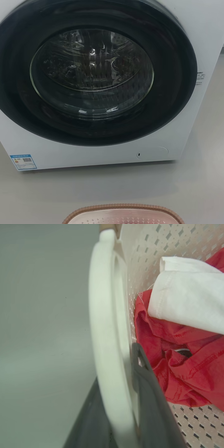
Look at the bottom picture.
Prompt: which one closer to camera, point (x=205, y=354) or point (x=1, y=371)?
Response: I'd say point (x=205, y=354).

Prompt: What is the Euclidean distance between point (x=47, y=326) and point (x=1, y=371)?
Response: Close to 149 millimetres.

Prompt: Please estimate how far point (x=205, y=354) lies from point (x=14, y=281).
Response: Around 424 millimetres, point to point.

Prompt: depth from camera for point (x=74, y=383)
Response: Point (x=74, y=383) sits about 331 millimetres away.

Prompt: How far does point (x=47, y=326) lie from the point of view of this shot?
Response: Looks like 365 millimetres.

